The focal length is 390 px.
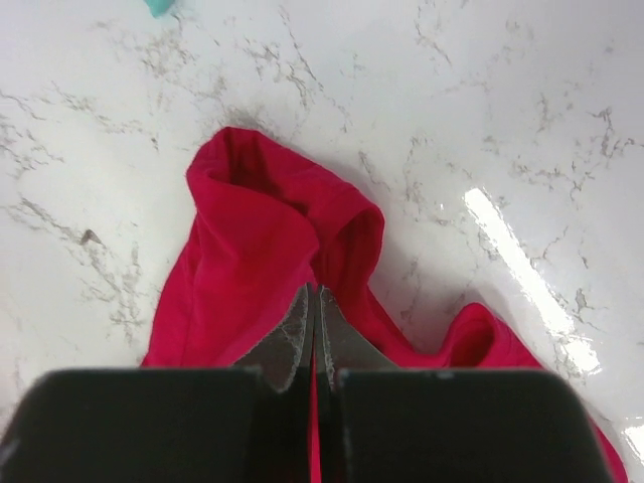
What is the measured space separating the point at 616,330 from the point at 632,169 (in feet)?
0.286

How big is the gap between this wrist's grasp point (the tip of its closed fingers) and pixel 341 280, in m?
0.076

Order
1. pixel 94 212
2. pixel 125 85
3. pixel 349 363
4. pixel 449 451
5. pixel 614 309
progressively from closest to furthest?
pixel 449 451 → pixel 349 363 → pixel 614 309 → pixel 125 85 → pixel 94 212

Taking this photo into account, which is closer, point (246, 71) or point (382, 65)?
point (382, 65)

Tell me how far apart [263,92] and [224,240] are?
0.096m

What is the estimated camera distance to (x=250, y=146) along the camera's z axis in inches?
9.43

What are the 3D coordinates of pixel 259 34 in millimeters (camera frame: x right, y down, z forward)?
(-37, -126, 237)

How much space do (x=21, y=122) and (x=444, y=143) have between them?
1.023ft

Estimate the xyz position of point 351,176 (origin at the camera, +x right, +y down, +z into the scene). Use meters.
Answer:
(0.019, -0.040, 0.238)

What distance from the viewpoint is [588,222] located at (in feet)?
0.682

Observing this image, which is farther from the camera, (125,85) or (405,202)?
(125,85)

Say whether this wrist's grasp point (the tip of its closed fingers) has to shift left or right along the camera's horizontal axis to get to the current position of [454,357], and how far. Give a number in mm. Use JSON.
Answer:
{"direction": "right", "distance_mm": 74}

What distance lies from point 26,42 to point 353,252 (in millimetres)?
284

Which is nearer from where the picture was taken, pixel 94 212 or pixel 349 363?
pixel 349 363

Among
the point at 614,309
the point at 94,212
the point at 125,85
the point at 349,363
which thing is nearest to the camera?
the point at 349,363

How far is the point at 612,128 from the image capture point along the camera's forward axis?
0.197 metres

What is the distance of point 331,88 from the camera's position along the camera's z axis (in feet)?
0.758

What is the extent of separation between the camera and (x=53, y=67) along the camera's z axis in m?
0.282

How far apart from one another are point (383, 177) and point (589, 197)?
0.357 ft

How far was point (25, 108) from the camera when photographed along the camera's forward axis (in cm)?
29.6

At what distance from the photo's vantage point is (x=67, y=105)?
28.5 cm

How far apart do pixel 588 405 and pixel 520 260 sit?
0.308 feet

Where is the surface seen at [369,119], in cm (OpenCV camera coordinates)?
(2.9, -7.2, 22.9)

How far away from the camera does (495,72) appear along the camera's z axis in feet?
0.677

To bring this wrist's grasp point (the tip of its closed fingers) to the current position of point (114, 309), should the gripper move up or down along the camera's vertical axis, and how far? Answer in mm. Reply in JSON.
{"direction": "down", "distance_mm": 32}

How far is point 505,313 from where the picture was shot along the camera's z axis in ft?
0.749

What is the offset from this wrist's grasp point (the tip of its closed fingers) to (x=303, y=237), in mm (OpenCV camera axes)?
(-7, -23, 70)
